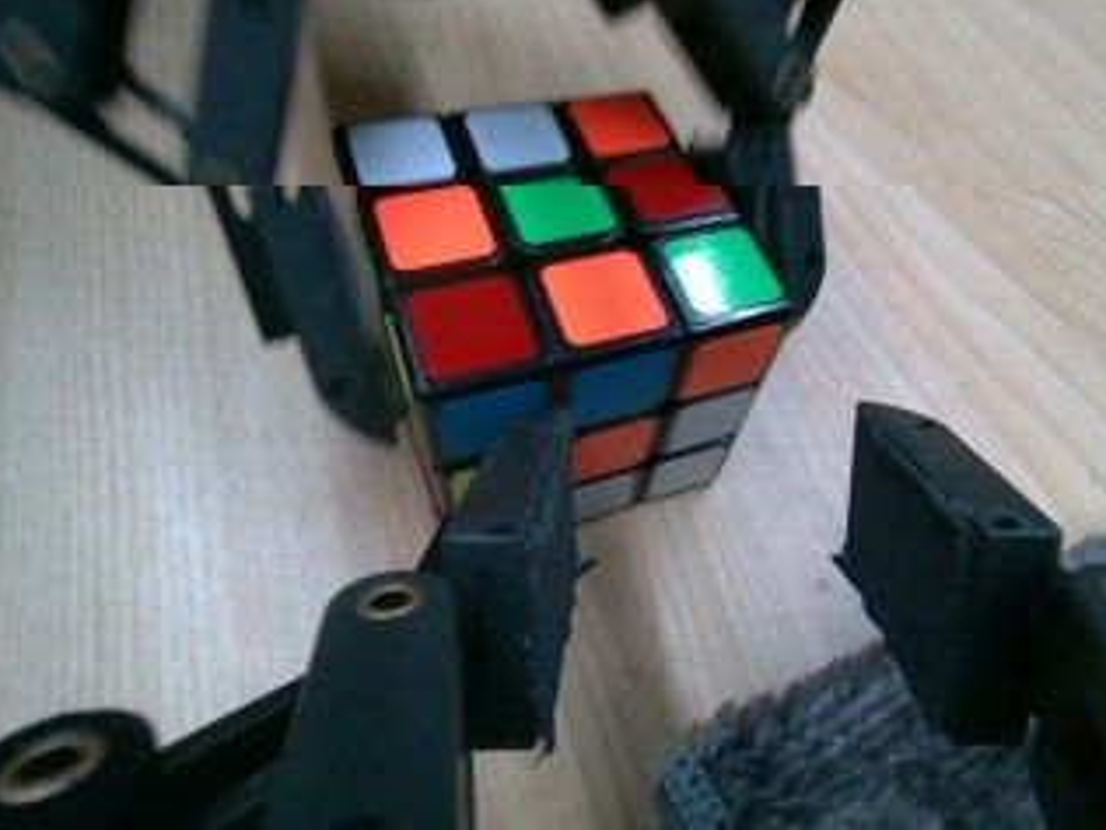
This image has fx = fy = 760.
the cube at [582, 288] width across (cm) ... 5.6
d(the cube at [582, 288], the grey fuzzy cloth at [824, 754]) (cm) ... 7.1
